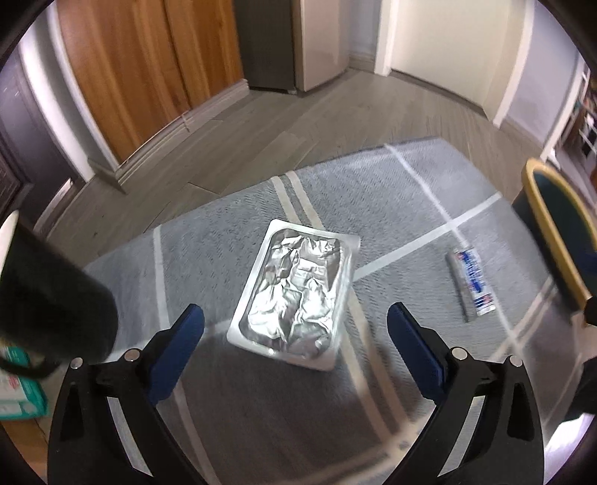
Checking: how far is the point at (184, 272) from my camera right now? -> 156 millimetres.
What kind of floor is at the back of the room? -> It is a grey-brown floor that looks like wood planks.
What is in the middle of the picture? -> It is a shallow rectangular package with crinkled silver foil and a pale rim.
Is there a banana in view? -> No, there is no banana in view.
